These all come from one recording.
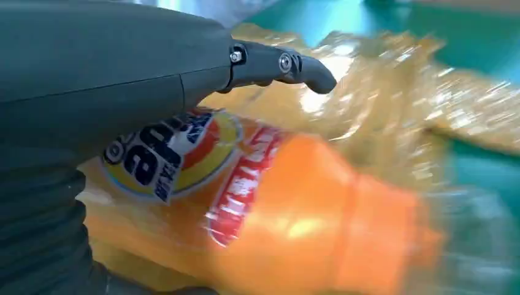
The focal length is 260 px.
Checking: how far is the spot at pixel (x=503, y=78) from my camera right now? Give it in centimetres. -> 29.6
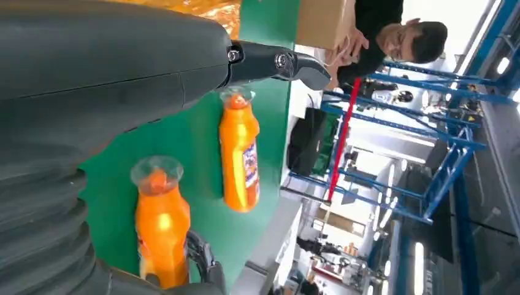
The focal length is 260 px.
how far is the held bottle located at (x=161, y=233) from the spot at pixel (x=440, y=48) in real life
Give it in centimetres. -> 131.5
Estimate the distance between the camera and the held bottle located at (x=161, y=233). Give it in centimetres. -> 33.1
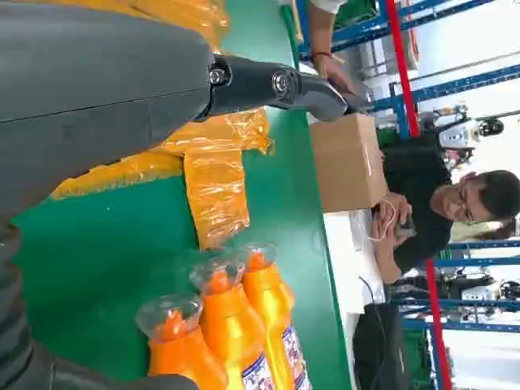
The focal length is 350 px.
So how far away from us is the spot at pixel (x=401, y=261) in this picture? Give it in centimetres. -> 132.2
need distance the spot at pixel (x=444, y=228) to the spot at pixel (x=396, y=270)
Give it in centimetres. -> 24.9
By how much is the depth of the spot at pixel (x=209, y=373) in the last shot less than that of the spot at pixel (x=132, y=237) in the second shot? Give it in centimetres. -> 5.1
